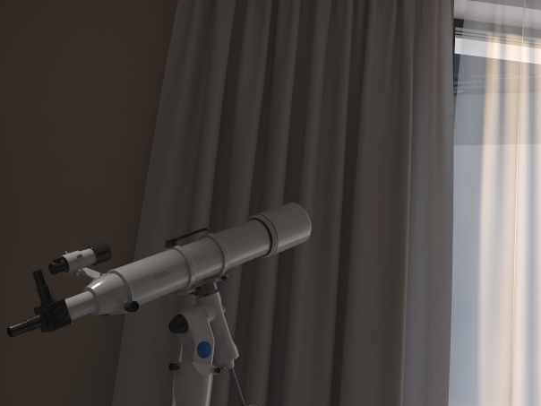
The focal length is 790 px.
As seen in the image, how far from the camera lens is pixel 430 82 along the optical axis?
9.25ft

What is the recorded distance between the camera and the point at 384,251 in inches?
102

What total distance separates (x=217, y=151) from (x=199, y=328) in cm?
95

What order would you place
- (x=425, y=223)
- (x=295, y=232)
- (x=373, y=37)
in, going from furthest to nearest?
(x=373, y=37) → (x=425, y=223) → (x=295, y=232)

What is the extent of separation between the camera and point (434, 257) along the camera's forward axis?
2.61 m

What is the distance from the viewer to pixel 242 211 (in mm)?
2627

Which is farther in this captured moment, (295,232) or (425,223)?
(425,223)

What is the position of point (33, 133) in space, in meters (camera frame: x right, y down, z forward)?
(-0.80, -0.24, 2.88)

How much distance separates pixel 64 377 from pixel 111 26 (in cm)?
126

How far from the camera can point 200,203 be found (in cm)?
264

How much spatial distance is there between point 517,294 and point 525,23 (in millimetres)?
1098

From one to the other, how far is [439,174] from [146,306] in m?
1.08

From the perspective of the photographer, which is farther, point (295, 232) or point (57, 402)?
point (57, 402)

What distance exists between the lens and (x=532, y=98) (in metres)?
2.89

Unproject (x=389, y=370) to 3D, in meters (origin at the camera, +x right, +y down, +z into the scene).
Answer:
(0.37, 0.52, 2.43)

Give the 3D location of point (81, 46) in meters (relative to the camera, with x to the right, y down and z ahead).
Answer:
(-0.67, -0.56, 2.98)

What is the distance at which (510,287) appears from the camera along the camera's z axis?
8.61 ft

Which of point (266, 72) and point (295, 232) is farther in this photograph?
point (266, 72)

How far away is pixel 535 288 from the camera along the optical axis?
265 cm

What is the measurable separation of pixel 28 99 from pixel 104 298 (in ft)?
4.45

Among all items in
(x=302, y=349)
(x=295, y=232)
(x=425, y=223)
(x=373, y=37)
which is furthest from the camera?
(x=373, y=37)

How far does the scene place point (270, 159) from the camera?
270 centimetres

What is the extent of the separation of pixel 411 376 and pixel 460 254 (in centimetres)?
47
